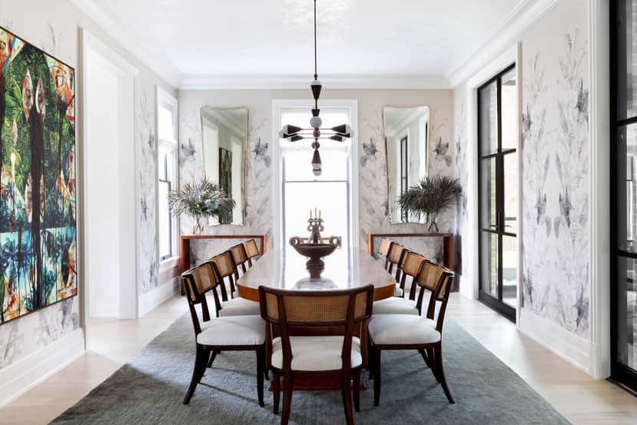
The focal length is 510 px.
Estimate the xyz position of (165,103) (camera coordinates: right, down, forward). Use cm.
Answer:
(-194, -139, 646)

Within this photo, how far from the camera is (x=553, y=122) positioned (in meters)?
4.06

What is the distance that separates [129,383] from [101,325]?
1.95 meters

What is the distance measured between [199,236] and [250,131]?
1592mm

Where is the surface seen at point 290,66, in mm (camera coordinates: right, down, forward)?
(-357, -1836, 6379)

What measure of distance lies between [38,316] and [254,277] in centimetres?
154

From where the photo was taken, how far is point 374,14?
455 centimetres

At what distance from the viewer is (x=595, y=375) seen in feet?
11.3

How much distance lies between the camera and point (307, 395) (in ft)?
10.3

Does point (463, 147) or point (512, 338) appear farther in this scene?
point (463, 147)

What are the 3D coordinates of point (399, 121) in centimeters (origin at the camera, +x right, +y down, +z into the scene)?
(113, -128, 709)

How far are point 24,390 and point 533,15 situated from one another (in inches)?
189

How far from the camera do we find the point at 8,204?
305 cm

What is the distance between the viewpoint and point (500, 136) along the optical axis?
547 cm

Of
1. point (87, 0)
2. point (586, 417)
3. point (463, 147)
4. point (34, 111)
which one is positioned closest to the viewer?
point (586, 417)

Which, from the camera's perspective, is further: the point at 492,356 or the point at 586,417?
the point at 492,356

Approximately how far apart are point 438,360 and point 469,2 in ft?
9.97

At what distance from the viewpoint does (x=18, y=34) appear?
10.6 ft

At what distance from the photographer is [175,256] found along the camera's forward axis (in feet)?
22.5

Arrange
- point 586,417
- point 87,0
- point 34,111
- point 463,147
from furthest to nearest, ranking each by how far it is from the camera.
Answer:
point 463,147
point 87,0
point 34,111
point 586,417

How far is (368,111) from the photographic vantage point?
706cm

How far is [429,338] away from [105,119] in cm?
426

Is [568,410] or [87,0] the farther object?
[87,0]
